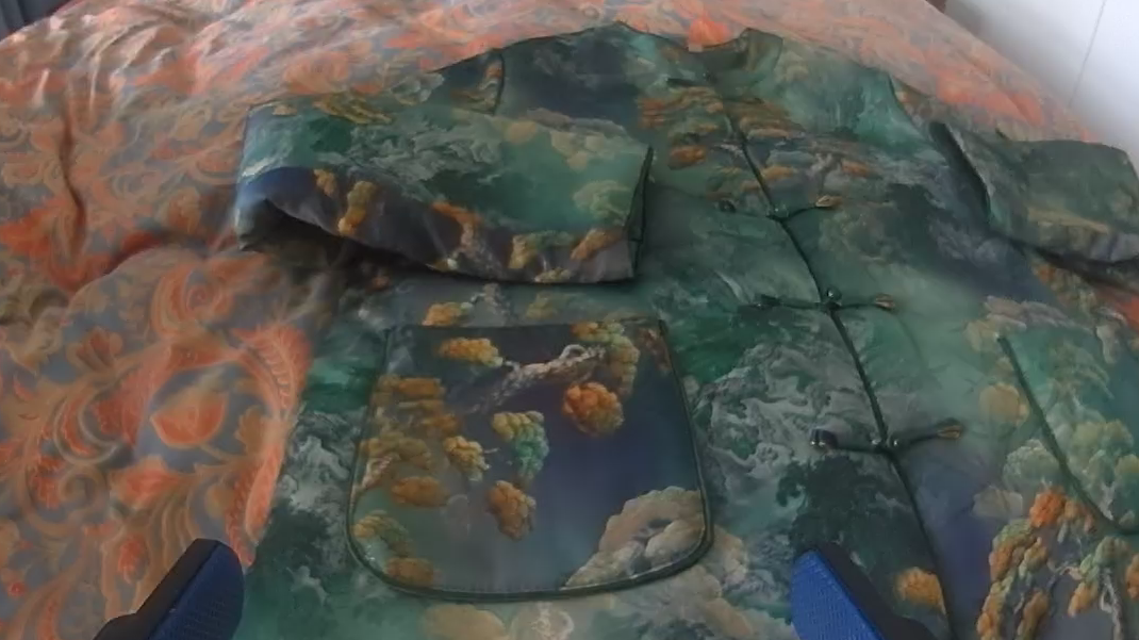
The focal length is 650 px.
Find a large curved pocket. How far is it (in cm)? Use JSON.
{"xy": [527, 460], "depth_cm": 25.3}
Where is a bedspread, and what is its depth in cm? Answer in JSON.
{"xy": [30, 368], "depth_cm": 32.2}
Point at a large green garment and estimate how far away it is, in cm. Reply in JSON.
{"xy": [545, 512], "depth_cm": 23.7}
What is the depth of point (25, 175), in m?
0.42
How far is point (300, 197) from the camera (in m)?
0.33
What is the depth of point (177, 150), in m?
0.48
